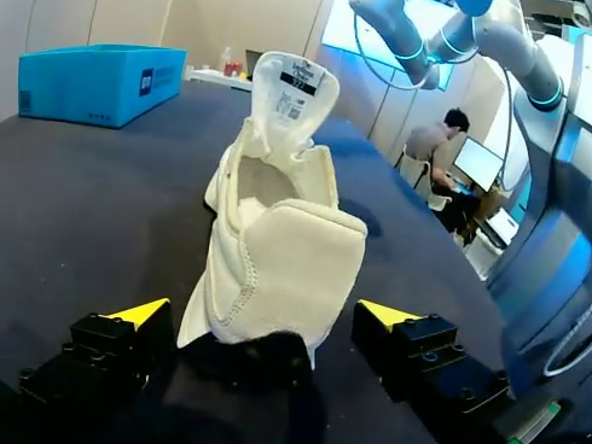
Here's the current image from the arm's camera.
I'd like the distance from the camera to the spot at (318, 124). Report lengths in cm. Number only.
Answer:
19.9
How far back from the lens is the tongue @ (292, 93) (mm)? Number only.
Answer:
202
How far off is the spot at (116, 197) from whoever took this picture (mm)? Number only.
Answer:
220
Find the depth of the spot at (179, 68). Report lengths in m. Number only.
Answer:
0.550
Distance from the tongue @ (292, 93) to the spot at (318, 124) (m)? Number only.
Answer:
0.037
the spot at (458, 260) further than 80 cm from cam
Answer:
No.
